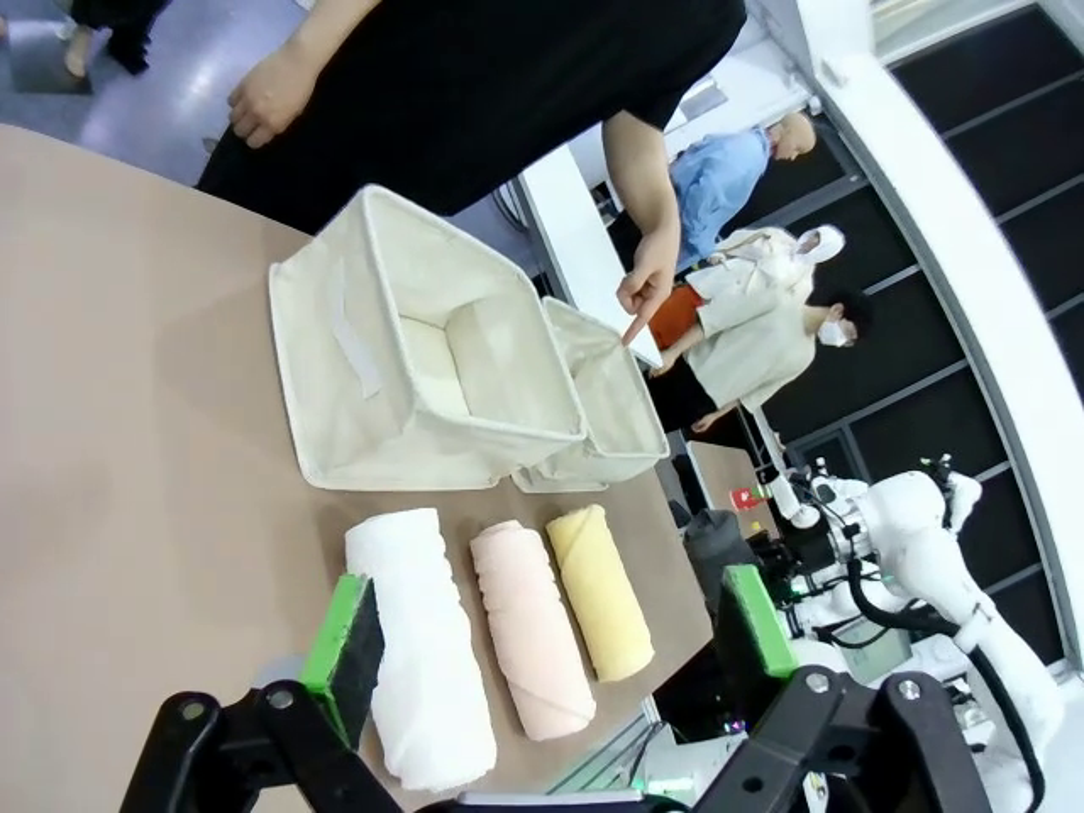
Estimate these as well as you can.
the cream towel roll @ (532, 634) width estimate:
7 centimeters
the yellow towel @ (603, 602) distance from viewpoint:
69 centimeters
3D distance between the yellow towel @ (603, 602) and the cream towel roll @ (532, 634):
17 centimeters
